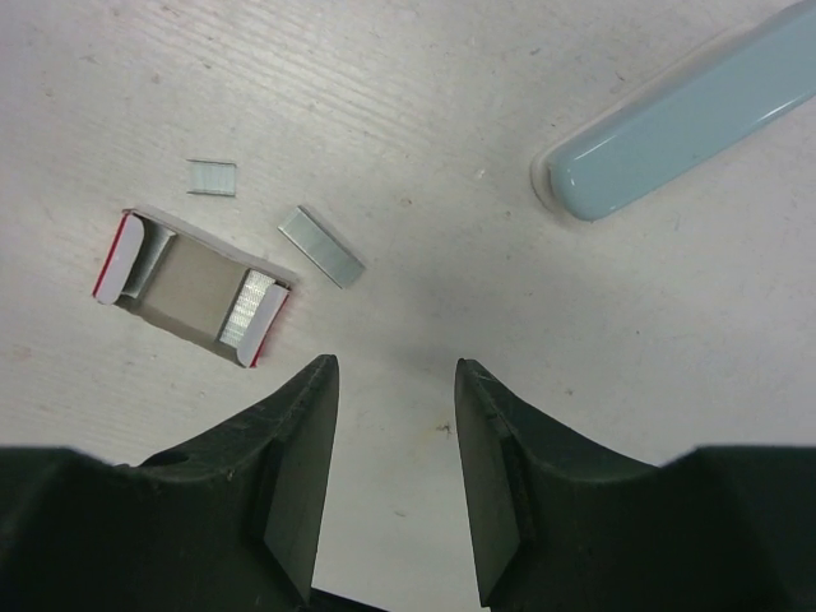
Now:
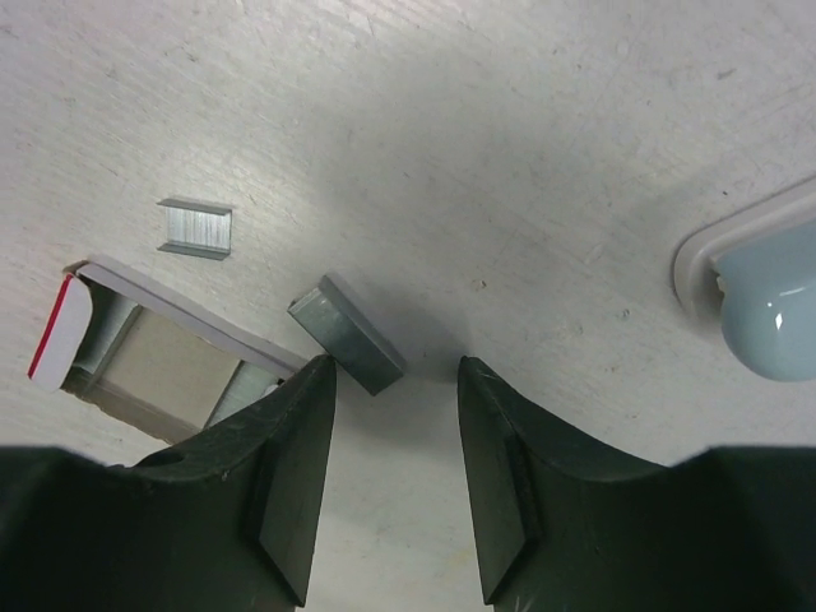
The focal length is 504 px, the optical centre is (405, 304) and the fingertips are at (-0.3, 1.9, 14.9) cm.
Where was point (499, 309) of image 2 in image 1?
[422, 218]
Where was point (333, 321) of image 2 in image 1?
[310, 232]
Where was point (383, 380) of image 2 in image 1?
[350, 275]
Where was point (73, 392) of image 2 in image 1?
[123, 307]
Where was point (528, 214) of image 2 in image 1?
[431, 150]
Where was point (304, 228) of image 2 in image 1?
[285, 174]
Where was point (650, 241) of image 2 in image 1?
[513, 161]
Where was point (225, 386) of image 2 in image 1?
[233, 298]
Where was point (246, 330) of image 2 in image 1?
[248, 253]
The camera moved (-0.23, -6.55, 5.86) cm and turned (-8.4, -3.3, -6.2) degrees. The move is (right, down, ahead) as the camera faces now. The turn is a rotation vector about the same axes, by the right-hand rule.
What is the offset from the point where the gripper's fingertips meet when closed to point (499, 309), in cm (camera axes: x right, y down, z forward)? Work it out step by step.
Same point in image 1: (422, 218)
Lens distortion: small
With the camera's turn undone = (422, 218) rotated by (8.4, 3.3, 6.2) degrees = (466, 143)
Disparity in y = 143 − 309 = -166 px
Pixels from centre = 143 − 304 = -161 px
Depth = (focal length × move down − pixels from centre × move ahead) / disparity = (504 × (-6.55) − (-161) × 5.86) / (-166) = (-3301.2 − (-943.46)) / (-166) = -2357.74 / (-166) = 14.2 cm
Right of the camera = (x − centre x) × depth / focal length = (499 − 405) × 14.2 / 504 = 2.6 cm
Down from the camera = (y − centre y) × depth / focal length = (309 − 304) × 14.2 / 504 = 0.1 cm
From the fingertips = (right, down, depth) − fingertips = (2.6, 0.1, 14.2) − (-0.3, 1.9, 14.9) = (2.9, -1.8, -0.7) cm
Between the fingers? maybe
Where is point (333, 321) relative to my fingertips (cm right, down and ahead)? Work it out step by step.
Same point in image 1: (310, 232)
Lens distortion: small
With the camera's turn undone = (310, 232) rotated by (8.4, 3.3, 6.2) degrees = (350, 147)
Disparity in y = 147 − 321 = -174 px
Pixels from centre = 147 − 304 = -157 px
Depth = (focal length × move down − pixels from centre × move ahead) / disparity = (504 × (-6.55) − (-157) × 5.86) / (-174) = (-3301.2 − (-920.02)) / (-174) = -2381.18 / (-174) = 13.7 cm
Right of the camera = (x − centre x) × depth / focal length = (333 − 405) × 13.7 / 504 = -2.0 cm
Down from the camera = (y − centre y) × depth / focal length = (321 − 304) × 13.7 / 504 = 0.5 cm
From the fingertips = (right, down, depth) − fingertips = (-2.0, 0.5, 13.7) − (-0.3, 1.9, 14.9) = (-1.7, -1.4, -1.2) cm
Between the fingers? no
